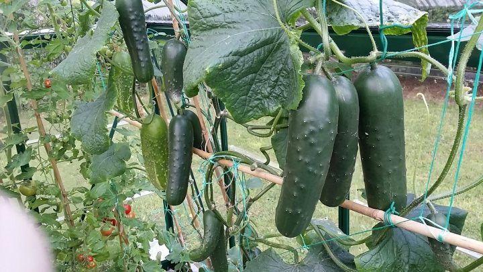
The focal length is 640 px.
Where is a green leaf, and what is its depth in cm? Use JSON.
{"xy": [93, 122], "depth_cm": 107.0}
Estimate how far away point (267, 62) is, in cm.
81.3
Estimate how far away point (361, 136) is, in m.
0.827
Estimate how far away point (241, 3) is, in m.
0.821
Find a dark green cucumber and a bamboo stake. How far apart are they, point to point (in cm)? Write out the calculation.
Dark green cucumber: pixel (307, 155), depth ≈ 78.4 cm
Bamboo stake: pixel (43, 129), depth ≈ 144.6 cm
Difference across the image ≈ 52.7 cm
Depth difference = 144.6 − 78.4 = 66.2 cm
Distance = √(difference across the image² + depth difference²) = √(52.7² + 66.2²) = 84.6 cm
